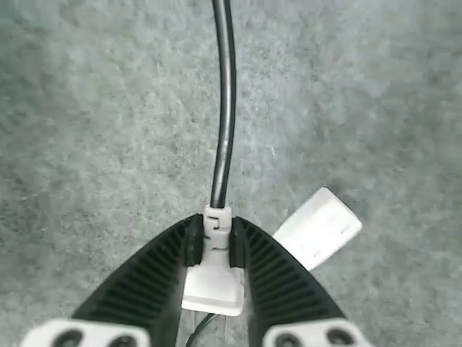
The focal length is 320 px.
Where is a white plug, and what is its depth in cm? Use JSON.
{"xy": [323, 225], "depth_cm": 19.0}
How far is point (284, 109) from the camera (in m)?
0.188
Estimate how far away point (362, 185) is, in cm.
20.5
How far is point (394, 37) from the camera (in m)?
0.178
